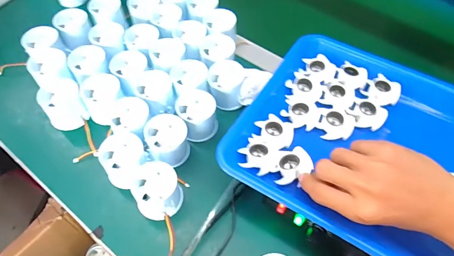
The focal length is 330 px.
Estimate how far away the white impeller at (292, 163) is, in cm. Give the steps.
Edges: (277, 165), (313, 165)
Real span ≈ 3.9 cm
Span in the image = 313 − 277 = 36 px
Depth = focal length × real span ÷ span in the image = 330 × 3.9 ÷ 36 = 35.8 cm
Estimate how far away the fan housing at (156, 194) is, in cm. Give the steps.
Edges: (156, 160), (156, 221)
Real span ≈ 7.2 cm
Span in the image = 221 − 160 = 61 px
Depth = focal length × real span ÷ span in the image = 330 × 7.2 ÷ 61 = 39.0 cm
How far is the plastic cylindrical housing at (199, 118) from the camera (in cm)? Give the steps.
Edges: (195, 89), (195, 142)
Real span ≈ 7.4 cm
Span in the image = 142 − 89 = 53 px
Depth = focal length × real span ÷ span in the image = 330 × 7.4 ÷ 53 = 46.1 cm
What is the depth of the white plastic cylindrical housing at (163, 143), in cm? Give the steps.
Edges: (172, 114), (173, 167)
Real span ≈ 7.0 cm
Span in the image = √((173 − 172)² + (167 − 114)²) = 53 px
Depth = focal length × real span ÷ span in the image = 330 × 7.0 ÷ 53 = 43.6 cm
